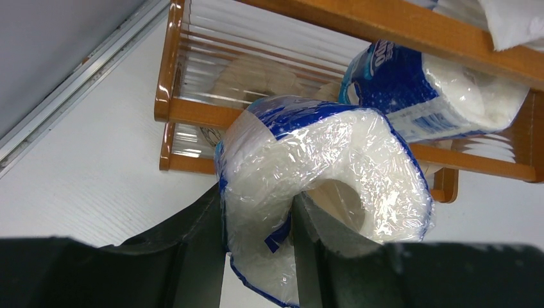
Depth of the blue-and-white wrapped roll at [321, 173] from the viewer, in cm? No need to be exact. approximately 13 cm
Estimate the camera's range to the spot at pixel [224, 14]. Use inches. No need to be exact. approximately 16 in
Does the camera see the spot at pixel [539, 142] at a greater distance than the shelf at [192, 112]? yes
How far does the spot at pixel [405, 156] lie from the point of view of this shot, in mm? approximately 132 mm
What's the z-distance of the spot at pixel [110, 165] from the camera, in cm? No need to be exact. approximately 36 cm
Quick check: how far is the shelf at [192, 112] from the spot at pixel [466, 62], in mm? approximately 209 mm
